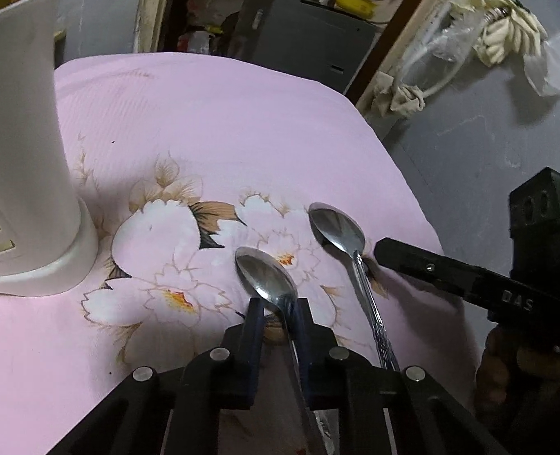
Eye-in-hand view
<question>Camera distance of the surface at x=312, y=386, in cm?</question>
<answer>6.3</answer>
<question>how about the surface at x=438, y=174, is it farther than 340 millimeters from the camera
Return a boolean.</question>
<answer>True</answer>
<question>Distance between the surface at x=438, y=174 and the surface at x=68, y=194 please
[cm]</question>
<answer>81.8</answer>
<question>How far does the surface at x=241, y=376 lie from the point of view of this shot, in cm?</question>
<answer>6.7</answer>
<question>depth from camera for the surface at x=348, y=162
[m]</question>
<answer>0.248</answer>
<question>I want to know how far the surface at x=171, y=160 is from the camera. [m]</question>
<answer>0.162</answer>
